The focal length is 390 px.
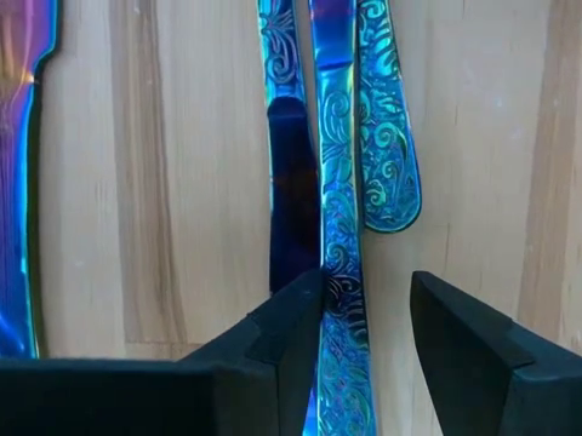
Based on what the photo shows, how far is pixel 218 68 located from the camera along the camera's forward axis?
0.355 ft

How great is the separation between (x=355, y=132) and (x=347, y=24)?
2.8cm

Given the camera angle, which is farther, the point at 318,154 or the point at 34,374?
the point at 318,154

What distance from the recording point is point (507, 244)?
0.340ft

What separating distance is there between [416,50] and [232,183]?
62mm

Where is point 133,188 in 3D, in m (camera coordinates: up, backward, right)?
(0.008, -0.113, -0.043)

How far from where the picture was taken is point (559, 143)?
101 mm

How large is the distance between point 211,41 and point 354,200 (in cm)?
5.7

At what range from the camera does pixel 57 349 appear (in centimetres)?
11.8

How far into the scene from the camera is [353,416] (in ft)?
0.358

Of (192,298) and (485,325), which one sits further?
(192,298)

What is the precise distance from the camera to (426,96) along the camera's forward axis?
4.07 inches

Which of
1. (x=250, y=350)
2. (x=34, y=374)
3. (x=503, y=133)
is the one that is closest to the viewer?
(x=34, y=374)

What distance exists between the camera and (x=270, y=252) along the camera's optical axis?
11.1 cm

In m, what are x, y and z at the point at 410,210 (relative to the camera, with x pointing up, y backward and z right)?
(0.002, -0.106, 0.033)

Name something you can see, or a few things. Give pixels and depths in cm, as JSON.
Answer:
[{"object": "engraved handle", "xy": [340, 218], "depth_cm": 10.6}, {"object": "fork", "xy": [13, 182], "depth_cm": 11.5}]

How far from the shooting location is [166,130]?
0.364 feet

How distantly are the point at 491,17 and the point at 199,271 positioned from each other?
0.347 ft
